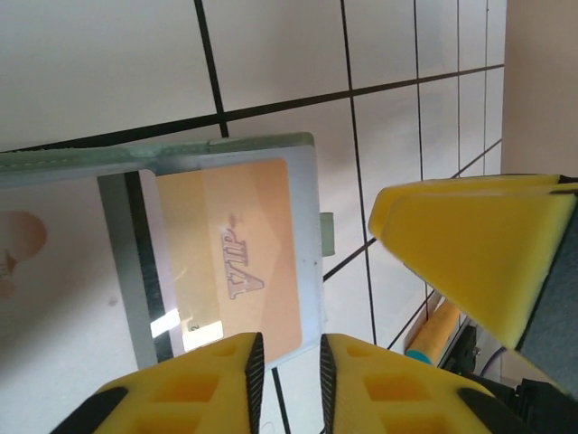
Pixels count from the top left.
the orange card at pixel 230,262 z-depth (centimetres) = 13.9
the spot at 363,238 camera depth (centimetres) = 24.1
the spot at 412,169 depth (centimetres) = 28.9
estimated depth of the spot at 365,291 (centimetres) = 25.1
